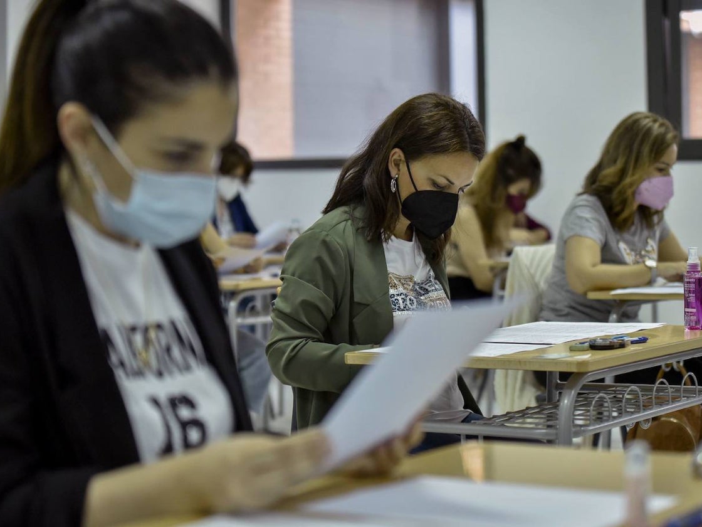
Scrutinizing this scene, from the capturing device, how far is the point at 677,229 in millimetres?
5500

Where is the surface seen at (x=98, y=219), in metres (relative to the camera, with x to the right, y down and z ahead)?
(-0.27, -0.05, 1.15)

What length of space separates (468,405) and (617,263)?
157 centimetres

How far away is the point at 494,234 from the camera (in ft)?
16.7

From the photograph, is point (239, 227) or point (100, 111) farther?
point (239, 227)

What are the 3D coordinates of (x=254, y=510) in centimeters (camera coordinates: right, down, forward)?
(-8, 21, 88)

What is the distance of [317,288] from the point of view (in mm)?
2139

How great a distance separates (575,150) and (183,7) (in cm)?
494

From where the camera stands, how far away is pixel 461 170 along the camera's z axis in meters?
2.34

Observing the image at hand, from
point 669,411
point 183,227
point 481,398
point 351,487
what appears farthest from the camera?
point 481,398

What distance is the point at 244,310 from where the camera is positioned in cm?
503

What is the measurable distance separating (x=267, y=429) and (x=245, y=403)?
3407mm

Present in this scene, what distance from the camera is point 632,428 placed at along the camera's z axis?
287 centimetres

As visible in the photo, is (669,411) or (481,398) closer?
(669,411)

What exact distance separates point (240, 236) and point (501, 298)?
1380mm

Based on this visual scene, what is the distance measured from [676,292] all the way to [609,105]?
8.58 ft

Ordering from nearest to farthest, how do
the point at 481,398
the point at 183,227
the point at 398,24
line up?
the point at 183,227
the point at 481,398
the point at 398,24

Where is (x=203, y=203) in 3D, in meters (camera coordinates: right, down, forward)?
(-0.16, -0.07, 1.17)

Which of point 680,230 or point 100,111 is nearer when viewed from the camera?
point 100,111

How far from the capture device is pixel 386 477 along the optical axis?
3.34 feet

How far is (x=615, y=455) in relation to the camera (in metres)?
1.07

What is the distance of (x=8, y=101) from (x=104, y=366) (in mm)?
311

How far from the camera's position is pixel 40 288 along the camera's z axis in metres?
1.07
